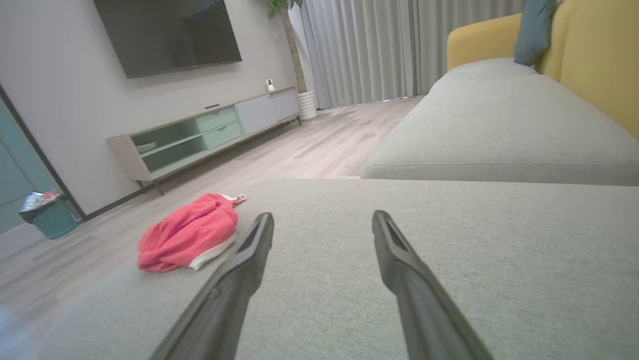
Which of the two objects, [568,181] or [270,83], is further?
[270,83]

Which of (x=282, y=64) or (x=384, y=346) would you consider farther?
(x=282, y=64)

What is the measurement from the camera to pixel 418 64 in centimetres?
317.7

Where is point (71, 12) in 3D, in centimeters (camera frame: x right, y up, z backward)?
(-174.9, 131.9, -159.0)

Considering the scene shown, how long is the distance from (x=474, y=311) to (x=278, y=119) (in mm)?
2951

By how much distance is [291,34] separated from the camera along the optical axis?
125.20 inches

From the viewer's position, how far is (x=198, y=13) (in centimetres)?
226.6

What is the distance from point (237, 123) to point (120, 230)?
138.1 cm

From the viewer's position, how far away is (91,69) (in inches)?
68.22

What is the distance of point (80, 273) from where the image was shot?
1143 mm

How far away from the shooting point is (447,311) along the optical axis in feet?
0.202

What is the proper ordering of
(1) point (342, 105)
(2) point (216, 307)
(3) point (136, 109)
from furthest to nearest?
(1) point (342, 105), (3) point (136, 109), (2) point (216, 307)

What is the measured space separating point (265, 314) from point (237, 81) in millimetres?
3081

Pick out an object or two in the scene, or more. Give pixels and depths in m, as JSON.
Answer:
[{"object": "red garment", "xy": [192, 232], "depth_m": 0.345}]

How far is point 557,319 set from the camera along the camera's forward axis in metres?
0.157

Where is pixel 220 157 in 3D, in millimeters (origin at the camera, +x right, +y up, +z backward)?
(-1055, 451, -2609)

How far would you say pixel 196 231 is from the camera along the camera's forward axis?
341 mm

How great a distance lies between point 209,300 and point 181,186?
7.250 feet
